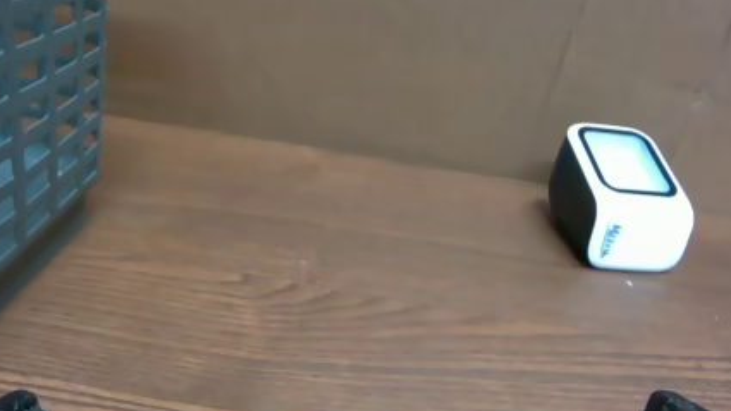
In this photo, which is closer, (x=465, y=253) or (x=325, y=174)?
(x=465, y=253)

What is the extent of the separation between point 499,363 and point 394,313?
7.6 centimetres

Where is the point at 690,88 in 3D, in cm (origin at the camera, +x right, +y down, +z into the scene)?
(32.7, -11.7, 58.5)

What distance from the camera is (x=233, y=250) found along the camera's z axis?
42.4 centimetres

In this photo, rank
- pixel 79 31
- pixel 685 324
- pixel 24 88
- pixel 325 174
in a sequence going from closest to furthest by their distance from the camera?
pixel 24 88 → pixel 79 31 → pixel 685 324 → pixel 325 174

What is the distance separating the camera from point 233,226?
0.454 meters

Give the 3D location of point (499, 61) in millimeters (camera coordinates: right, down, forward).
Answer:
(135, -146, 582)

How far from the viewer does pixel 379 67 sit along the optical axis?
1.951 feet

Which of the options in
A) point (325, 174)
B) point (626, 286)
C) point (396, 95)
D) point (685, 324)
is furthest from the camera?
point (396, 95)

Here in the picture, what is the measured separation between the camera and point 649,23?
21.96 inches

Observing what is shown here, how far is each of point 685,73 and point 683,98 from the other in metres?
0.027

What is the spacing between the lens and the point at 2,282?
0.313 meters

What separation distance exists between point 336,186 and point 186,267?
0.190 meters

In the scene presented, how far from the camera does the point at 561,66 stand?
58.1cm

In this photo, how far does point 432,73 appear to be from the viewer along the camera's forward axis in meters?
0.593

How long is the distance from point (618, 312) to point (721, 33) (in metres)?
0.313

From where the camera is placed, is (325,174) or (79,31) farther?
(325,174)

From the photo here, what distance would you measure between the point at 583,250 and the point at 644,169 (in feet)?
0.287

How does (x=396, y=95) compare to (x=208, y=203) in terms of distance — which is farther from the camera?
(x=396, y=95)

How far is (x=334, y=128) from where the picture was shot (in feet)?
2.058

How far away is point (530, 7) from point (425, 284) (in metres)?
0.306

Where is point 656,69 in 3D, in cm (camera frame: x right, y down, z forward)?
(28.9, -13.5, 57.7)

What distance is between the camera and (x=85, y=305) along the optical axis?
34.2cm
